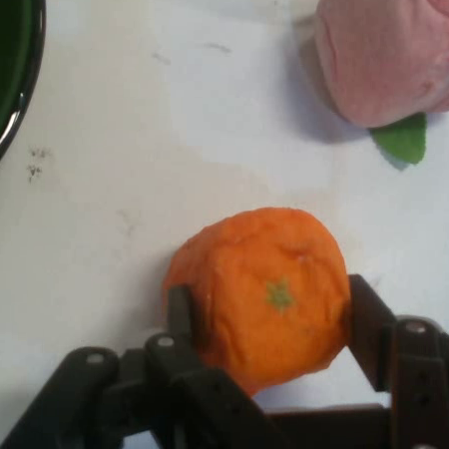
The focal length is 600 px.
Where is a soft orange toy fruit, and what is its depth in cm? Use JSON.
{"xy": [264, 269], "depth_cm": 16.8}
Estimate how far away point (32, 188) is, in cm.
23.3
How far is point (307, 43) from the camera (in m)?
0.27
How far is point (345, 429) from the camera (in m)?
0.11
